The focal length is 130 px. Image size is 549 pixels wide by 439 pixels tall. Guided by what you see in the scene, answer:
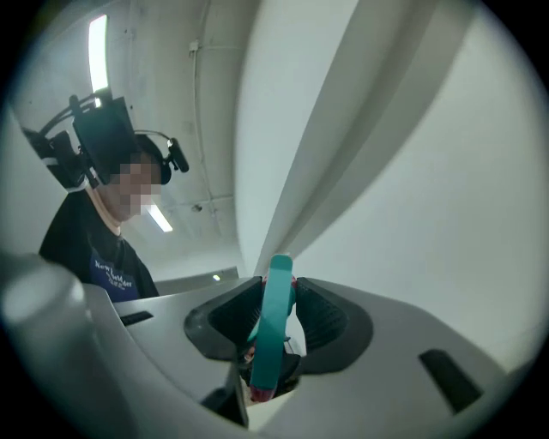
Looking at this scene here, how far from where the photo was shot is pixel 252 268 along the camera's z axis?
1.52 m

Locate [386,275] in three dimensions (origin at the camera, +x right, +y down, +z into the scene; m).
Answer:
(0.311, 0.175, 0.293)

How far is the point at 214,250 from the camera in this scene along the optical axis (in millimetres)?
3216

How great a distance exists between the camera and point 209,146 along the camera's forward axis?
1586 mm

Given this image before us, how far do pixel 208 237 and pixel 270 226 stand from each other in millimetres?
3410

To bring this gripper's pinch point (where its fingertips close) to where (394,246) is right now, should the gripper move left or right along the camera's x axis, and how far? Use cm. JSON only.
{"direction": "right", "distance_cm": 31.2}

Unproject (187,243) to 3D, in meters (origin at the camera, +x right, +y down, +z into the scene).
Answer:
(-2.561, 0.769, 3.124)

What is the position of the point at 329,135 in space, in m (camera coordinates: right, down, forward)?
(0.144, -0.231, 0.323)

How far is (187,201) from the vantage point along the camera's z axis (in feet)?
7.71

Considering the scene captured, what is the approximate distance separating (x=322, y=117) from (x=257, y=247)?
0.92 m

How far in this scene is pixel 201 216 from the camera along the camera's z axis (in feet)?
8.98

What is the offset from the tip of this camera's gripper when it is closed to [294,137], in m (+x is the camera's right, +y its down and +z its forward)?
(0.049, -0.270, 0.221)

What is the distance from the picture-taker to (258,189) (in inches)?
28.77

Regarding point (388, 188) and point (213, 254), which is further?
point (213, 254)

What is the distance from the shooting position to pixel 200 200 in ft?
8.06

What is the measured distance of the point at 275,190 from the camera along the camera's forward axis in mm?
503

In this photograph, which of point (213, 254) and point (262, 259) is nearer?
point (262, 259)

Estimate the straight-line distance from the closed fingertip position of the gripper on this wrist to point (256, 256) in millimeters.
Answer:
1056

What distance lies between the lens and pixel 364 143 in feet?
1.01

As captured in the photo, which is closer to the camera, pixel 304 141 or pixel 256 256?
pixel 304 141

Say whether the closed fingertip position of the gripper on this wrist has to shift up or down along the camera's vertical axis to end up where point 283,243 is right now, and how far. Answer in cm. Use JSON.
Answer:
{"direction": "down", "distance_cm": 15.6}

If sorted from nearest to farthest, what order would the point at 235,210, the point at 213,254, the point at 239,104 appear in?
the point at 239,104 → the point at 235,210 → the point at 213,254

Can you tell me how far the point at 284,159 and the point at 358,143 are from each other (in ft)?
0.78

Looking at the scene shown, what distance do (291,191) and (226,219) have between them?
285.7 cm

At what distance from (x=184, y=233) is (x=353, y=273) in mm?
3766

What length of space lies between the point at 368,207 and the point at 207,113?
6.250 feet

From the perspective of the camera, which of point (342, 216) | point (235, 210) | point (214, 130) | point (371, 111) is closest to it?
point (371, 111)
